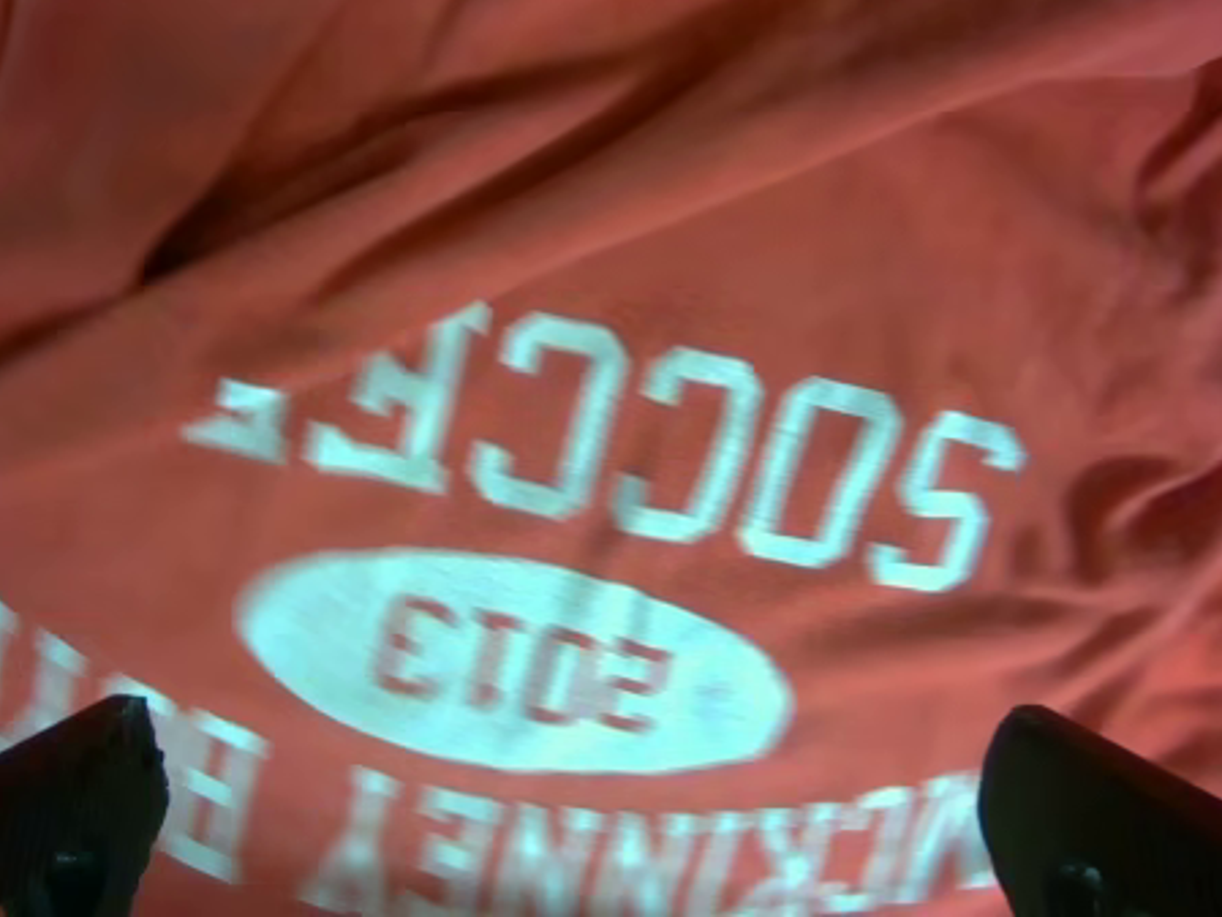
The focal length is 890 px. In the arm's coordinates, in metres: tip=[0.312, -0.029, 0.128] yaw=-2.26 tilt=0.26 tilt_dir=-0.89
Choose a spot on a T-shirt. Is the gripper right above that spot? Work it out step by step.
T-shirt: at (594, 371)
Spot straight below the gripper: (546, 467)
Gap right in the picture ~ 0.012 m
Gap up in the picture ~ 0.026 m
Picture right, in the arm's axes = (cos(yaw), sin(yaw)) = (cos(-2.26), sin(-2.26)) = (-0.636, -0.772)
Picture up, in the arm's axes = (-sin(yaw), cos(yaw)) = (0.772, -0.636)
Move = gap right * picture right + gap up * picture up = 0.012 * (-0.636, -0.772) + 0.026 * (0.772, -0.636) = (0.012, -0.026) m
New position = tip + move = (0.312, -0.029) + (0.012, -0.026) = (0.324, -0.055) m
Distance to move = sqrt(0.012**2 + (-0.026)**2) = 0.029 m
Lined up (within 0.02 m)? 0.029 >= 0.02, so no
